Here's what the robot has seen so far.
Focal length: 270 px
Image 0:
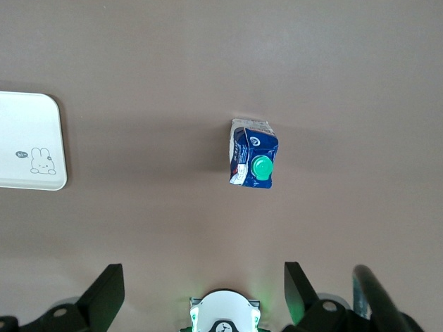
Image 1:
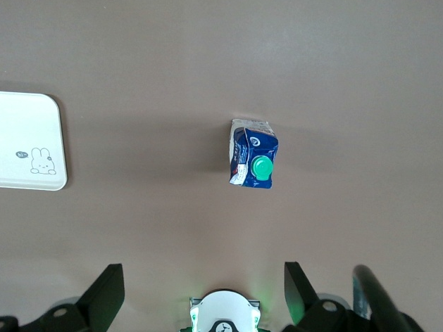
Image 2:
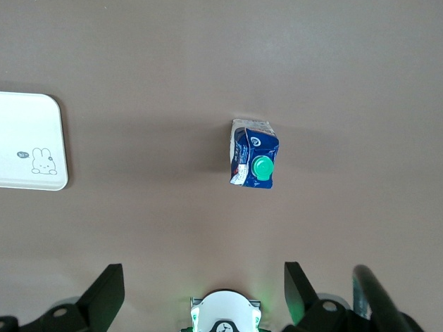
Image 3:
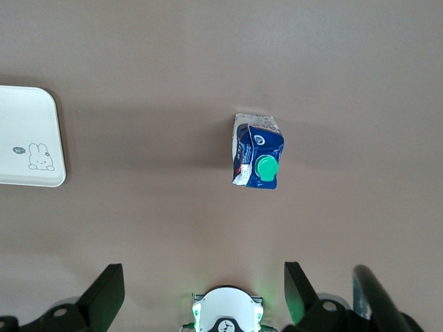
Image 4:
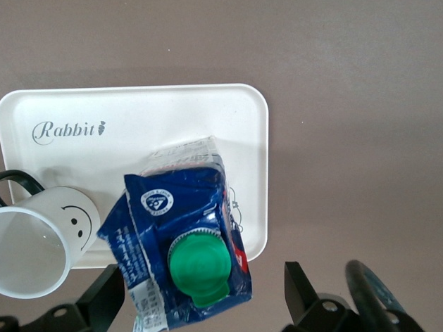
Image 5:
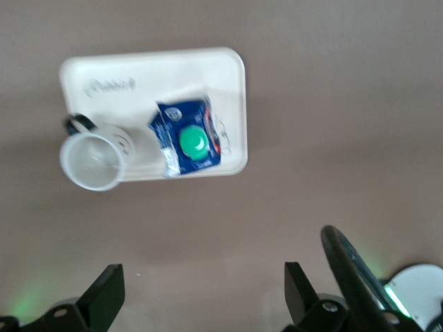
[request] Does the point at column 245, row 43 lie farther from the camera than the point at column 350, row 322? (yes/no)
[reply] Yes.
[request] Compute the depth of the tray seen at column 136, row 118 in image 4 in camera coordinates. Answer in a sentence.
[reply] The camera is separated from the tray seen at column 136, row 118 in image 4 by 0.314 meters.
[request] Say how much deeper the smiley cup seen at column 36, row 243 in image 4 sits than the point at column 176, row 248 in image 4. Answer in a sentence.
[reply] The extra depth of the smiley cup seen at column 36, row 243 in image 4 over the point at column 176, row 248 in image 4 is 0.194 meters.
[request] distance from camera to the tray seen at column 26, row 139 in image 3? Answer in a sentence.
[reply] As far as I can tell, the tray seen at column 26, row 139 in image 3 is 0.592 meters from the camera.
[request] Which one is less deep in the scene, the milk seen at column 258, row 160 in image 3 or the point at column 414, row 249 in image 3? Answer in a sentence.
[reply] Measured from the camera, the closer of the milk seen at column 258, row 160 in image 3 and the point at column 414, row 249 in image 3 is the milk seen at column 258, row 160 in image 3.
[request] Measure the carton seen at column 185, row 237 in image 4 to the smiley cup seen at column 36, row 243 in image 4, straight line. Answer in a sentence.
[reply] As the crow flies, the carton seen at column 185, row 237 in image 4 to the smiley cup seen at column 36, row 243 in image 4 is 0.285 meters.
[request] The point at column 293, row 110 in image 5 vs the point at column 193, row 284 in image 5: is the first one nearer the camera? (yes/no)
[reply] Yes.
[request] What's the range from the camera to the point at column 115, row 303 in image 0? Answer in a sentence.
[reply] Measured from the camera, the point at column 115, row 303 in image 0 is 0.137 meters away.
